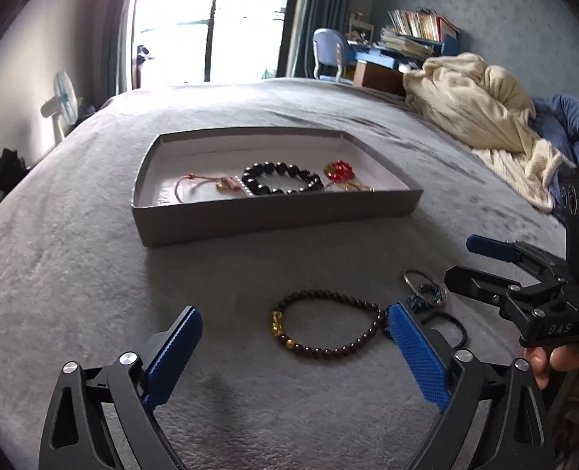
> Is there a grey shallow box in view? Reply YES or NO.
YES.
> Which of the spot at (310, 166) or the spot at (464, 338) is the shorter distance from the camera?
The spot at (464, 338).
